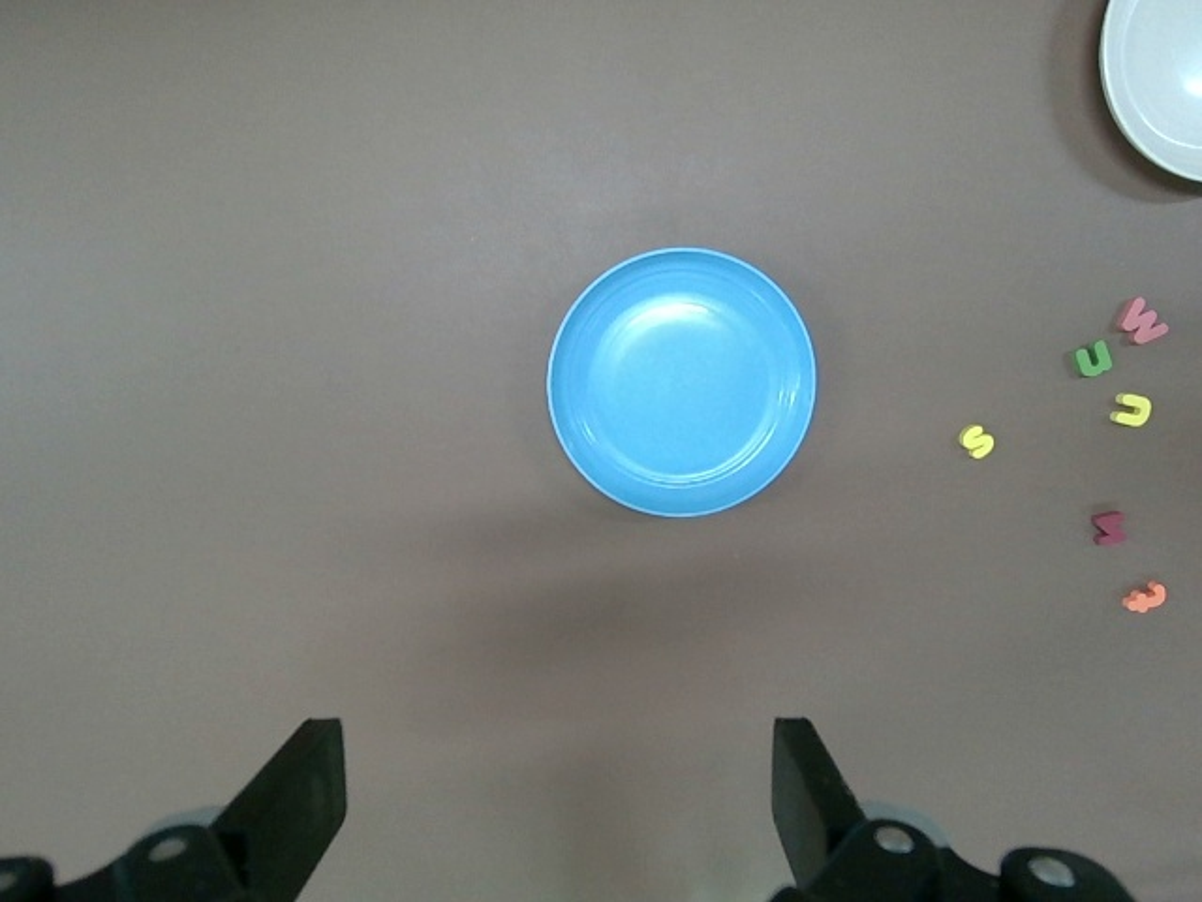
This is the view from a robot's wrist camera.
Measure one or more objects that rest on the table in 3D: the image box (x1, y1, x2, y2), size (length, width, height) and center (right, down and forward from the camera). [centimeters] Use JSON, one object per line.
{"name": "blue plate", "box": [548, 248, 817, 517], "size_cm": [19.3, 19.2, 2.0], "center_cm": [6.0, -4.9, 54.9]}

